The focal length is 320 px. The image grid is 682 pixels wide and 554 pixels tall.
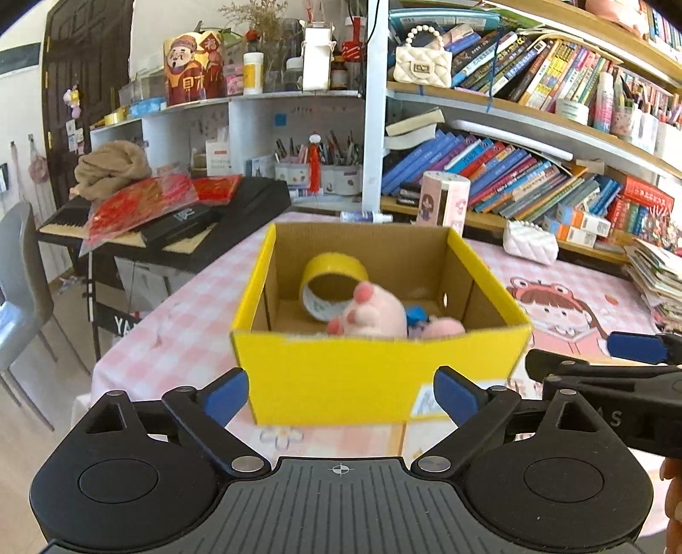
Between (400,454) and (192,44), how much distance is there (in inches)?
41.27

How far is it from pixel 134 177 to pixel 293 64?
626mm

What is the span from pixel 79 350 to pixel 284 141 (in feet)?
4.882

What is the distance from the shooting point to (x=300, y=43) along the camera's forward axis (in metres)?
0.661

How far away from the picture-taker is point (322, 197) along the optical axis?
850 mm

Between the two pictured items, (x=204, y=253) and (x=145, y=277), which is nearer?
(x=204, y=253)

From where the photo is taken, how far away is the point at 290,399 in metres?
0.253

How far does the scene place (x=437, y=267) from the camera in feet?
1.410

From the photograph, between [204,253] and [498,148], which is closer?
[204,253]

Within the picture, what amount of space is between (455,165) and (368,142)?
0.219 m

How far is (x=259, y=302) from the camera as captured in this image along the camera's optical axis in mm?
284

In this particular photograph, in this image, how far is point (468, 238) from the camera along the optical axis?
2.345 feet

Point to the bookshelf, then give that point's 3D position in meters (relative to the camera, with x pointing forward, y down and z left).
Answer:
(533, 169), at (0.623, -0.299, -0.458)

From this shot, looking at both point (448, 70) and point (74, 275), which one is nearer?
point (448, 70)

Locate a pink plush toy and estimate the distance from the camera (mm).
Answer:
(376, 315), 305 mm

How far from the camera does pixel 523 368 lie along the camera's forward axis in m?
0.344

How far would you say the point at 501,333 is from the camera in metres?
0.227

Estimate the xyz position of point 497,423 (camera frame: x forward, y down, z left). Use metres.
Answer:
(0.072, 0.034, -0.041)

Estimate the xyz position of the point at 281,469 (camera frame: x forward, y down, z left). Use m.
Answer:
(0.058, 0.036, 0.013)

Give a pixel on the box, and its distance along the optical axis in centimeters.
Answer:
(380, 376), 24.1 centimeters

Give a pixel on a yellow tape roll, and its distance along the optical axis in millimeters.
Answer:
(333, 286), 443 millimeters
